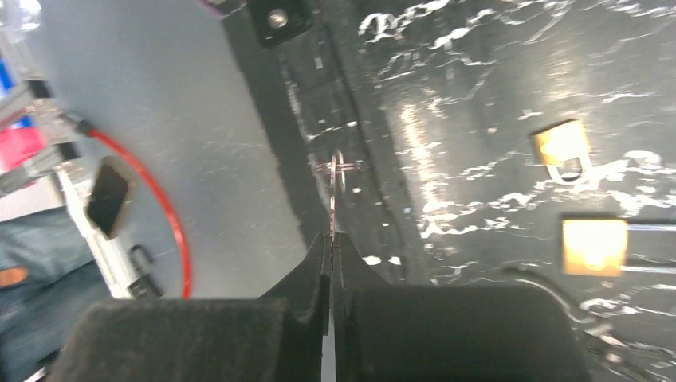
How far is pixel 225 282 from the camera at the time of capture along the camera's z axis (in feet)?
1.774

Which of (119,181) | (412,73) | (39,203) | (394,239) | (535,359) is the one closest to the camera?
(535,359)

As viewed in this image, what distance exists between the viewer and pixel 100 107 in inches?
21.43

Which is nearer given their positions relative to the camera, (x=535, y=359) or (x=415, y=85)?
(x=535, y=359)

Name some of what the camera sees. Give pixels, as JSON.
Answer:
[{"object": "tiny flat dull-metal key", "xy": [334, 177]}]

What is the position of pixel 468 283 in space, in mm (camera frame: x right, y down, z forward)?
(146, 101, 388)

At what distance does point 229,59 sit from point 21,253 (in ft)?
2.100

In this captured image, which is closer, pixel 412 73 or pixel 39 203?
pixel 412 73

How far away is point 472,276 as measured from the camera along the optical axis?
0.385 metres

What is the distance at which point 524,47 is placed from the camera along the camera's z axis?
30.6 centimetres

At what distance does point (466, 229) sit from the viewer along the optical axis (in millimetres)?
372

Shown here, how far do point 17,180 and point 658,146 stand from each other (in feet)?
3.166

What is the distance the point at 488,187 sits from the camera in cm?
35.2

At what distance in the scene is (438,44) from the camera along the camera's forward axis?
332 millimetres

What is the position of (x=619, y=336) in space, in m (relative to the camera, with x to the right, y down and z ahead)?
(0.281, 0.142, 0.342)

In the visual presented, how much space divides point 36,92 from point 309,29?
508 mm

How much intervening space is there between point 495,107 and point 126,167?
540 millimetres

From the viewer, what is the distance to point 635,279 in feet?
1.059
